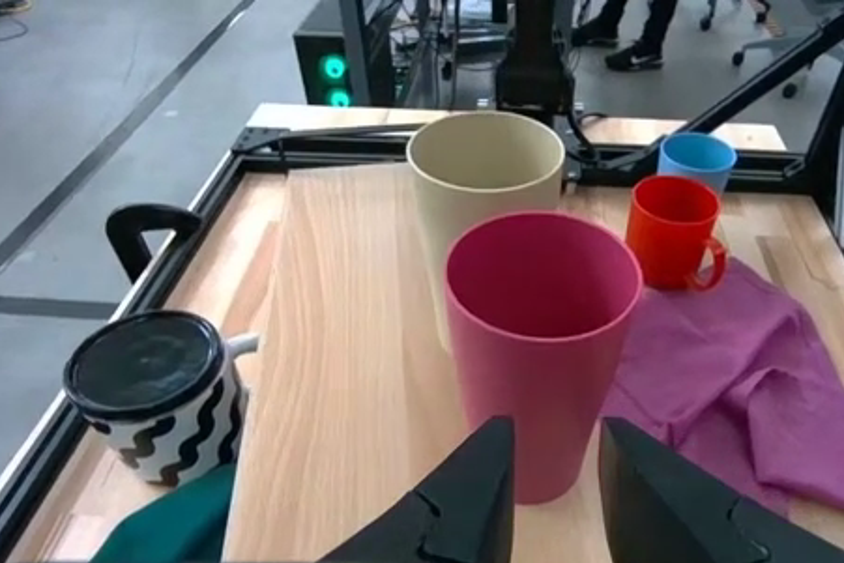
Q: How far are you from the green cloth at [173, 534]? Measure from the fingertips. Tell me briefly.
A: Estimated at 36.5 centimetres.
